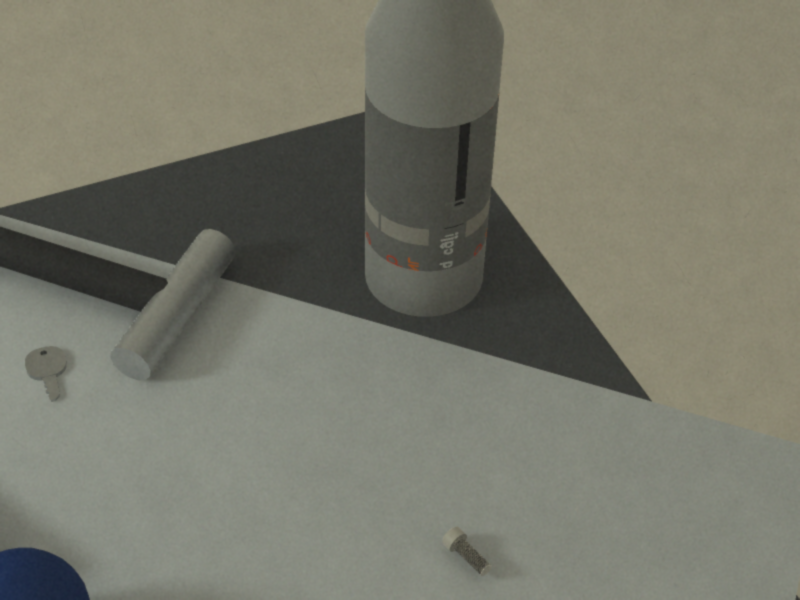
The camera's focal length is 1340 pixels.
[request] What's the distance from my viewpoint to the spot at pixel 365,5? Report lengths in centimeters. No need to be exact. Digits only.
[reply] 268
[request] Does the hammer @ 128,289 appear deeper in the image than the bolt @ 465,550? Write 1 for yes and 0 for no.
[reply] 1
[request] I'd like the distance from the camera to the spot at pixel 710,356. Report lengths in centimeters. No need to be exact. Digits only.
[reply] 204
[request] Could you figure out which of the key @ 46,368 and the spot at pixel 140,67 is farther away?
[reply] spot at pixel 140,67
